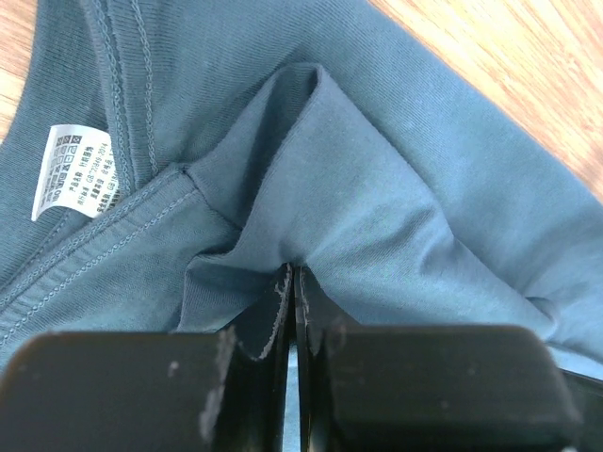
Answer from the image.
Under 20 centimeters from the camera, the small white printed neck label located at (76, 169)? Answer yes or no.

yes

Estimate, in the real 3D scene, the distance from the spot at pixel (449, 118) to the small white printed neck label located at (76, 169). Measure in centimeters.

13.3 centimeters

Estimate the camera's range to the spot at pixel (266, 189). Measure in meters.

0.124 meters

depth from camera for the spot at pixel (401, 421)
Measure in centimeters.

2.9 centimeters

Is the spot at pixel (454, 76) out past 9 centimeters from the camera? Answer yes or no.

yes

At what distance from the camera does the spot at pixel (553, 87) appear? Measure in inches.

6.5 inches

